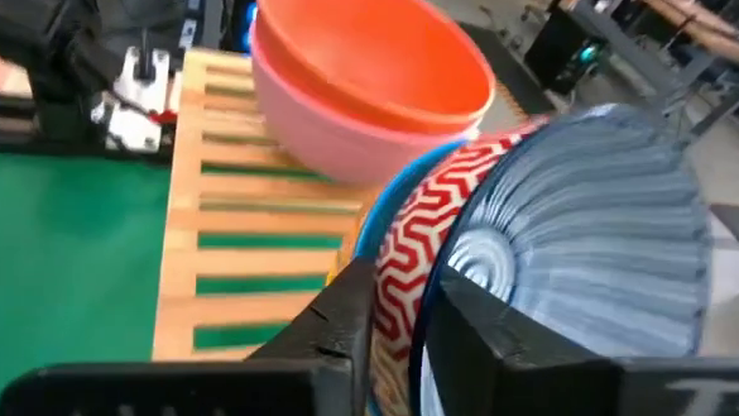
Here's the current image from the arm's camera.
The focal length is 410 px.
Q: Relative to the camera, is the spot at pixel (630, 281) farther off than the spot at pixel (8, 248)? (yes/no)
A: no
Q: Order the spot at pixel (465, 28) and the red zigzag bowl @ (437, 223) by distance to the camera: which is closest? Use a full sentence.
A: Depth-wise, of the spot at pixel (465, 28) and the red zigzag bowl @ (437, 223), the nearer is the red zigzag bowl @ (437, 223).
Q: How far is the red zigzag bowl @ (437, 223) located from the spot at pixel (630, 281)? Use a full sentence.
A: The distance of the red zigzag bowl @ (437, 223) from the spot at pixel (630, 281) is about 9.6 centimeters.
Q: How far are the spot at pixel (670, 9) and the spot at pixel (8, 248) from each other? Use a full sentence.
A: The actual distance between the spot at pixel (670, 9) and the spot at pixel (8, 248) is close to 311.8 centimeters.
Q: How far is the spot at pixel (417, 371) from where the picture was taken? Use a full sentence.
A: The spot at pixel (417, 371) lies at roughly 8.8 centimeters from the camera.
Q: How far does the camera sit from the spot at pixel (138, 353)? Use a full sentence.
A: By my estimate, the spot at pixel (138, 353) is 31.6 centimeters from the camera.
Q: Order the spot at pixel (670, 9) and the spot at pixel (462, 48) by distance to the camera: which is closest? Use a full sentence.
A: In this photo, of the spot at pixel (670, 9) and the spot at pixel (462, 48), the one closer to the camera is the spot at pixel (462, 48).
